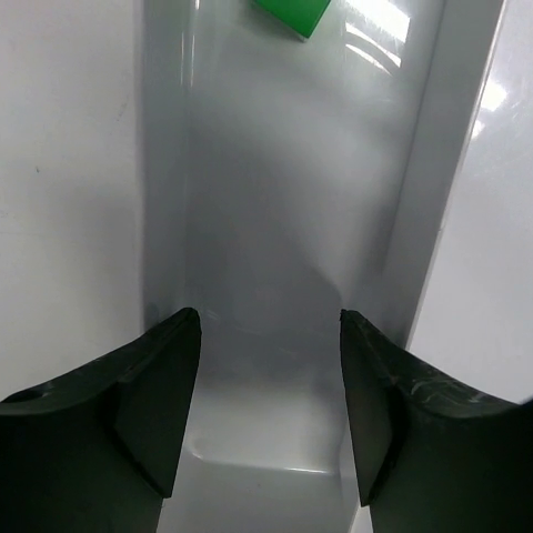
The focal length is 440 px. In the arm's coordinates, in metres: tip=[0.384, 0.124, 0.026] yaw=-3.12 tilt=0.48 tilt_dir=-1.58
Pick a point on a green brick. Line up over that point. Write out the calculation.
Green brick: pixel (305, 21)
Going straight down, the gripper lands at: (268, 303)
Gap right in the image ~ 0.011 m
Gap up in the image ~ 0.088 m
Image right, in the arm's axes = (cos(yaw), sin(yaw)) = (cos(-3.12), sin(-3.12)) = (-1.000, -0.022)
Image up, in the arm's axes = (-sin(yaw), cos(yaw)) = (0.022, -1.000)
Move = gap right * image right + gap up * image up = 0.011 * (-1.000, -0.022) + 0.088 * (0.022, -1.000) = (-0.009, -0.088) m
Target = tip + move = (0.384, 0.124) + (-0.009, -0.088) = (0.375, 0.036) m
Distance to move = sqrt((-0.009)**2 + (-0.088)**2) = 0.088 m
Lined up before the move (within 0.02 m)? 0.088 >= 0.02, so no
